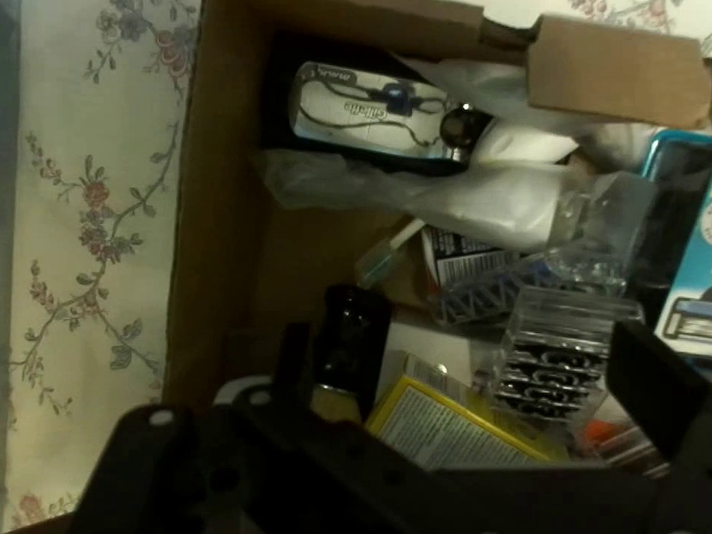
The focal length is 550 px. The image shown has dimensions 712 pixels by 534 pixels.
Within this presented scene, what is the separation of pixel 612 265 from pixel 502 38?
0.337 ft

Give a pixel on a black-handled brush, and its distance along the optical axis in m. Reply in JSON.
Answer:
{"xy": [349, 337], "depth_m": 0.277}

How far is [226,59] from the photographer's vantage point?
217mm

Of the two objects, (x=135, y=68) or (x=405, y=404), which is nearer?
(x=405, y=404)

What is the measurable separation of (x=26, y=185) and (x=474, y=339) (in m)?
0.255

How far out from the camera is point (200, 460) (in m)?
0.110

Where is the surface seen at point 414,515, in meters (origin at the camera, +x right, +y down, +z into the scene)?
(0.008, 0.034, 0.074)

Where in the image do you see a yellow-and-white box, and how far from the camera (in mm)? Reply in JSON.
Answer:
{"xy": [455, 431], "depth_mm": 249}

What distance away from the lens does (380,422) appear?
0.252 metres

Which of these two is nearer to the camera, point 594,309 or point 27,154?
point 594,309

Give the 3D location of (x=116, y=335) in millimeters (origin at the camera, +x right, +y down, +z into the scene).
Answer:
(-137, 39, 317)

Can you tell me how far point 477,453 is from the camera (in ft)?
0.822

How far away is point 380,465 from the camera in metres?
0.086

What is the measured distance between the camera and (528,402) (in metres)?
0.244

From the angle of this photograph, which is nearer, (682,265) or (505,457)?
(682,265)

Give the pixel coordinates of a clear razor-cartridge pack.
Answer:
(560, 352)

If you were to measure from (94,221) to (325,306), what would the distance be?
13.5 centimetres

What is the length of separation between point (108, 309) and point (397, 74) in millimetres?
204

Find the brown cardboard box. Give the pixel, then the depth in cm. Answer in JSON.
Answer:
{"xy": [207, 224], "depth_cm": 23.2}

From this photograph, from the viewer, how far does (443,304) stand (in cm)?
26.4

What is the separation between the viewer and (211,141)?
22.0 centimetres
